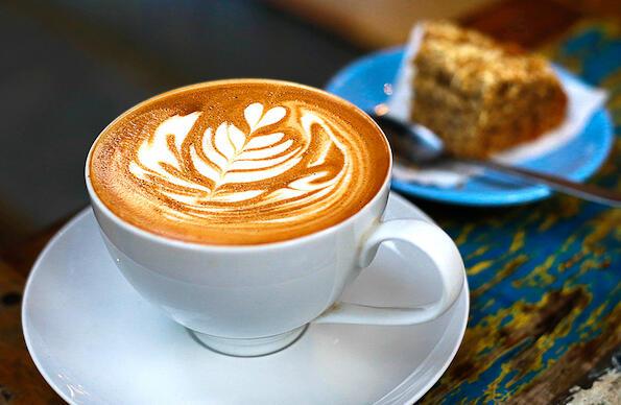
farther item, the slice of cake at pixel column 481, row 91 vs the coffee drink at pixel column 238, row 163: slice of cake
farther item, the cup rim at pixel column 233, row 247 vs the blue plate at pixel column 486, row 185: blue plate
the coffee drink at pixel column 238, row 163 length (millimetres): 102
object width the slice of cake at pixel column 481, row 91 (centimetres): 6.2
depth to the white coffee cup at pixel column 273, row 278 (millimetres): 350
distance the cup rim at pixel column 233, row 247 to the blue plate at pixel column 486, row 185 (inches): 8.3
